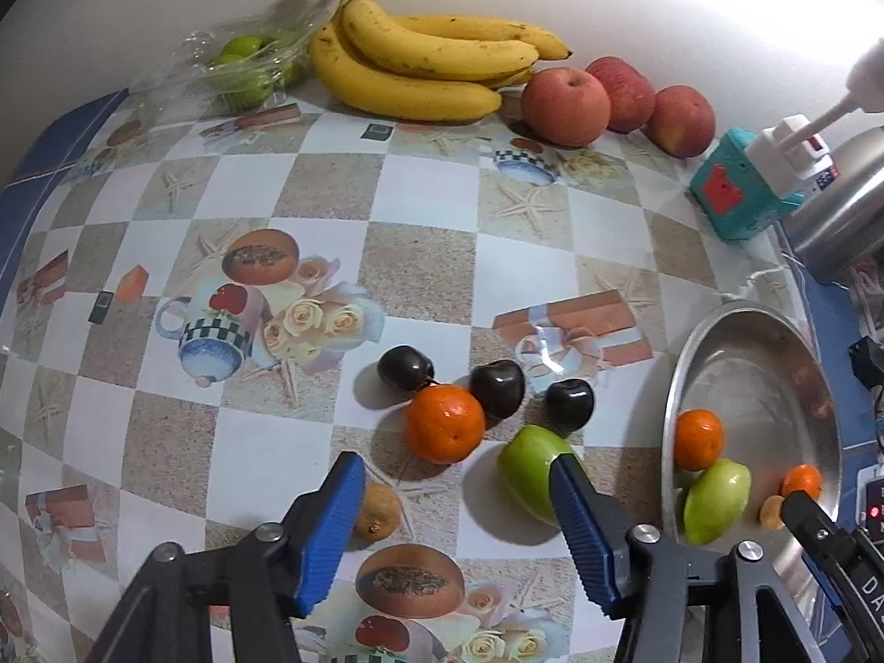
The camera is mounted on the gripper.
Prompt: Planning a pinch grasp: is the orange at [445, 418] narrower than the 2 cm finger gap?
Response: no

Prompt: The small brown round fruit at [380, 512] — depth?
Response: 14.7 cm

